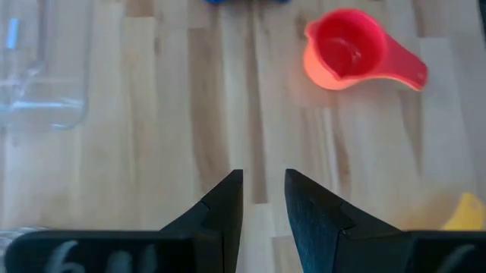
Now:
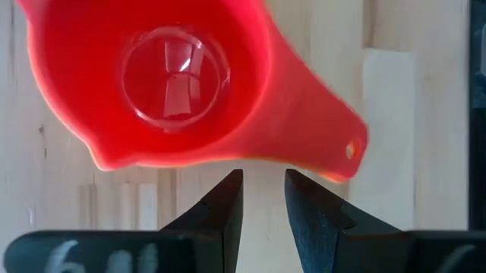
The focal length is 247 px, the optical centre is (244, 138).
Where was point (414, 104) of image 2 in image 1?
[454, 62]
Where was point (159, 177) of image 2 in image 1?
[330, 104]
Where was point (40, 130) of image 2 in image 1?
[283, 87]
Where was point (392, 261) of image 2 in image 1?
on the gripper
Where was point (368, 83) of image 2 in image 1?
[424, 54]
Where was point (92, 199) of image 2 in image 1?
[305, 114]
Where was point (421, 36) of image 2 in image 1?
[451, 27]
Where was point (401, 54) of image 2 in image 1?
[440, 37]
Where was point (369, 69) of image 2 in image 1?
[423, 47]
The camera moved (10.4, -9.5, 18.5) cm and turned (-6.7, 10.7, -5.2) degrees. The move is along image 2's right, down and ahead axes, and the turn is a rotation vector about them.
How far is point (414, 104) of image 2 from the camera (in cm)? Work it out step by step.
Same point in image 1: (454, 62)
Lens distortion: small
Without the rotation = (454, 62) rotated by (6.7, -10.7, 5.2) degrees = (397, 57)
Shift in y = 57 - 104 = -47 px
Pixels from centre = 57 - 138 = -81 px
Depth = (focal length * move down - pixels from centre * move ahead) / shift = (247 * (-9.5) - (-81) * 18.5) / (-47) = (-2346.5 - (-1498.5)) / (-47) = -848 / (-47) = 18.0 cm
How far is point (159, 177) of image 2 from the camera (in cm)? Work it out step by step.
Same point in image 1: (330, 104)
Lens distortion: small
Without the rotation = (330, 104) rotated by (6.7, -10.7, 5.2) degrees = (286, 82)
Shift in x = 286 - 159 = 127 px
Pixels from centre = 286 - 244 = 42 px
Depth = (focal length * move right - pixels from centre * move ahead) / shift = (247 * 10.4 - 42 * 18.5) / 127 = (2568.8 - 777) / 127 = 1791.8 / 127 = 14.1 cm
